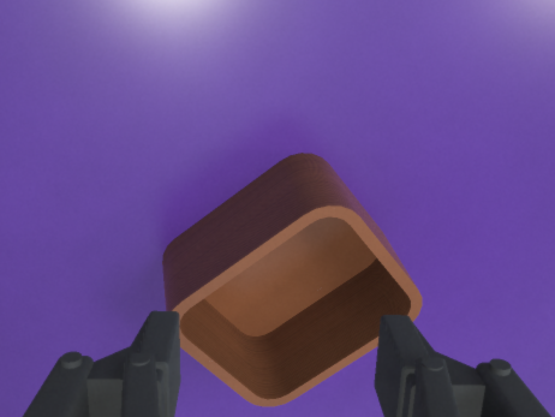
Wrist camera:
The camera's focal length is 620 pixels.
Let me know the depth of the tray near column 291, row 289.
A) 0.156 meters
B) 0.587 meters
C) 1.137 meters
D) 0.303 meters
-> D
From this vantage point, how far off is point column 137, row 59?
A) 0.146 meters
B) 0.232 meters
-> B
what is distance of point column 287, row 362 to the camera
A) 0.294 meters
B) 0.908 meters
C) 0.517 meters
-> A
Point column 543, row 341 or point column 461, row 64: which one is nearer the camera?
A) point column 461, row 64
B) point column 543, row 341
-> A
